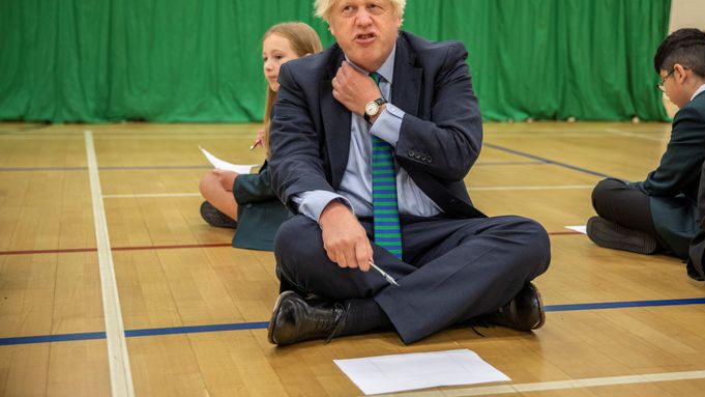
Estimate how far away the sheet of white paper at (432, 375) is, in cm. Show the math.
Edge pixels: (334, 360), (509, 380)
Actual size ≈ 37.6 cm
Size in the image = √((509 - 334)² + (380 - 360)²) = 176 px
Focal length ≈ 890 px
Depth = focal length · actual size / size in the image = 890 · 37.6 / 176 = 190.1 cm
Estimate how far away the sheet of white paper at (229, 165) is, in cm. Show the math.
Edge pixels: (199, 147), (258, 166)
Actual size ≈ 24.2 cm
Size in the image = √((258 - 199)² + (166 - 147)²) = 62 px
Depth = focal length · actual size / size in the image = 890 · 24.2 / 62 = 347.4 cm
